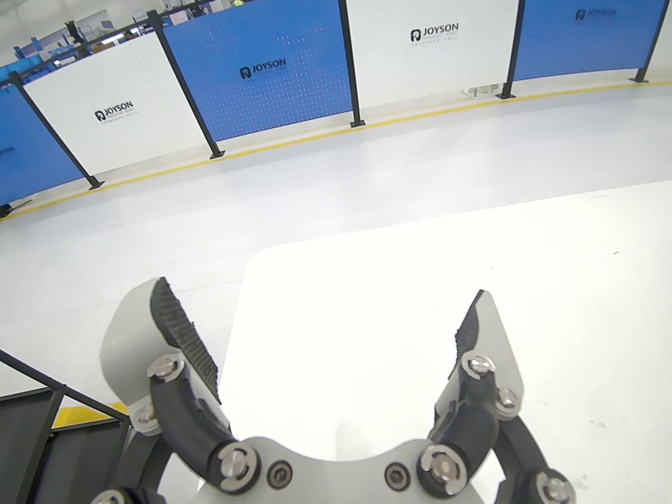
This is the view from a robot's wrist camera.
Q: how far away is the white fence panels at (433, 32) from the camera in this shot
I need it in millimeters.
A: 2127 millimeters
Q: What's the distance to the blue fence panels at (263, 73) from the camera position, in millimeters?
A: 2262 millimeters
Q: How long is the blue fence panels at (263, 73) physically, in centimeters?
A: 135.9 centimeters
